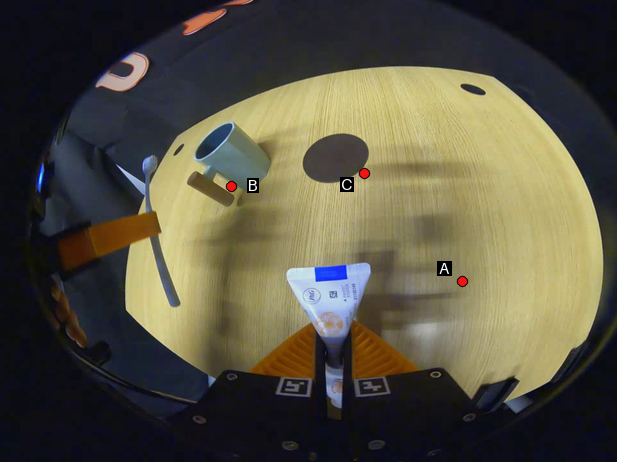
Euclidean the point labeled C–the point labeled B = 23 centimetres.
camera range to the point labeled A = 17 centimetres.
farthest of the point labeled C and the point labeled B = The point labeled B.
